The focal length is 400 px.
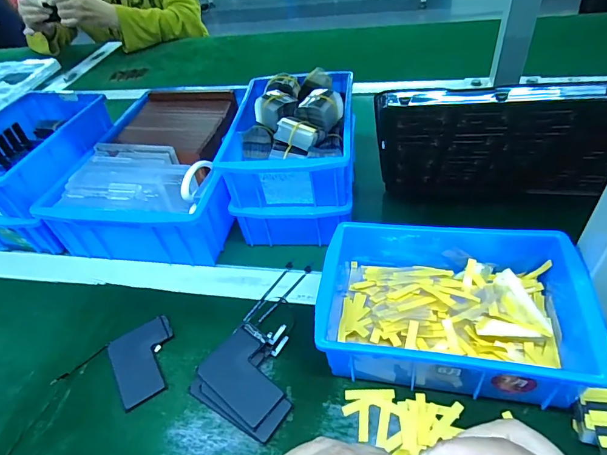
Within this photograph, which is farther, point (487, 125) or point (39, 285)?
point (39, 285)

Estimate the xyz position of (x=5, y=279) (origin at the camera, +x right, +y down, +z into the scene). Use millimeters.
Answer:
(-352, 62, 476)

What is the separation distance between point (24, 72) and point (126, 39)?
0.27 meters

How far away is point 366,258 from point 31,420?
1.106ft

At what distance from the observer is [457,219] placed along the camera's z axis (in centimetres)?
51.2

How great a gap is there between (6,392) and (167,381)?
0.15m

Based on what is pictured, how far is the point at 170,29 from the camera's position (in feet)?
3.46

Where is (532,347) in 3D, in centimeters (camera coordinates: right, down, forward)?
(18.3, 9.6, 32.6)

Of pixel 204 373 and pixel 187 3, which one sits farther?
pixel 187 3

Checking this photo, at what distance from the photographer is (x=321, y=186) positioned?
397mm

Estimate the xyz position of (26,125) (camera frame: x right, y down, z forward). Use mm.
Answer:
(-398, -147, 575)

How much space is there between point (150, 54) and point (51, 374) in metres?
0.88

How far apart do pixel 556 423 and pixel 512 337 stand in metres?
0.07

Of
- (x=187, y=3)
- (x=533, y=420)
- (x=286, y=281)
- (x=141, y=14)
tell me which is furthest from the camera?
(x=187, y=3)

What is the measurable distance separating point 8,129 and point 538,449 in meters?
0.67

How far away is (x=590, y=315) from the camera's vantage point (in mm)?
288

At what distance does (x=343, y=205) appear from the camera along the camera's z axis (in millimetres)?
415

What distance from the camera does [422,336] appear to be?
0.34m

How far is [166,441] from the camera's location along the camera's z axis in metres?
0.33

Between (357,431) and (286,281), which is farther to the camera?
(286,281)

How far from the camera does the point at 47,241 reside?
19.31 inches

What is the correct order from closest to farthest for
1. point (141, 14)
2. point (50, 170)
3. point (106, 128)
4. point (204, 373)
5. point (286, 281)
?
1. point (204, 373)
2. point (286, 281)
3. point (50, 170)
4. point (106, 128)
5. point (141, 14)

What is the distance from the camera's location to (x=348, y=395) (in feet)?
1.10
